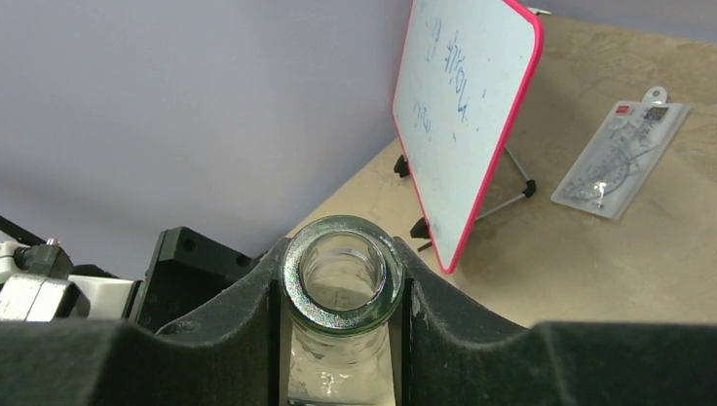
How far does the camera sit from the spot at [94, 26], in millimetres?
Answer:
557 millimetres
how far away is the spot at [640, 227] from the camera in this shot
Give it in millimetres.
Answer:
458 millimetres
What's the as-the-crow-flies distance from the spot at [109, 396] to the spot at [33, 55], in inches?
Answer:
27 inches
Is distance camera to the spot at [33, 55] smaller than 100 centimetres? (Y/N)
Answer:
Y
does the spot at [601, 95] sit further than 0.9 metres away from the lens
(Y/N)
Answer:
N
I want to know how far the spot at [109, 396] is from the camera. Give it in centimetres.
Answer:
4 centimetres
